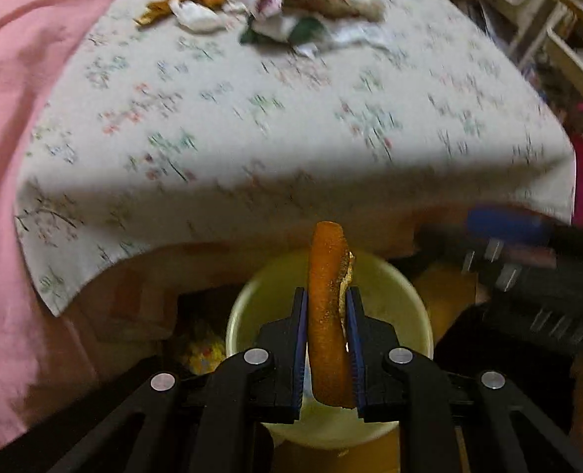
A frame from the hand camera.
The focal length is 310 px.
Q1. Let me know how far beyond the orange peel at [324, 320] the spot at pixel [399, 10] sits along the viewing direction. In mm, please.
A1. 182 mm

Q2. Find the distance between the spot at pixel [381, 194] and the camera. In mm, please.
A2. 205 mm

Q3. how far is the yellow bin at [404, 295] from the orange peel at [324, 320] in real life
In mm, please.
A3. 248 mm

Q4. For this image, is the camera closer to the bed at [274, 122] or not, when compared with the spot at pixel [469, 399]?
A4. no

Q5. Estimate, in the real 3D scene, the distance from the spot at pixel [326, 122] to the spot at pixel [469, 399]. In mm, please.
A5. 163 mm

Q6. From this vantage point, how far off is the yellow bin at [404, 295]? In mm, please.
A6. 324 mm

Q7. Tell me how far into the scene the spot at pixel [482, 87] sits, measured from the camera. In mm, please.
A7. 224 mm

